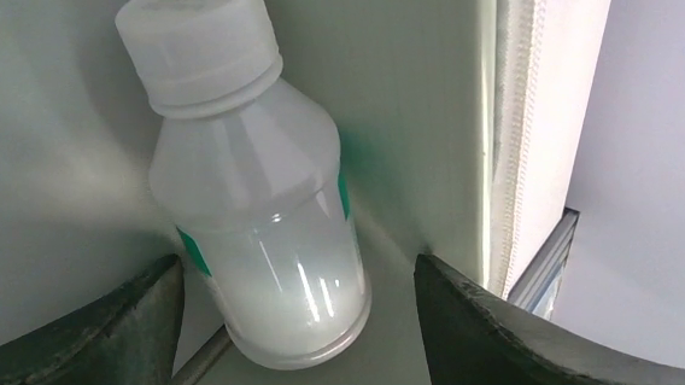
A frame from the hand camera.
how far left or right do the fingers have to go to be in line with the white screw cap Left by 16 mm
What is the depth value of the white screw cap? 91 mm
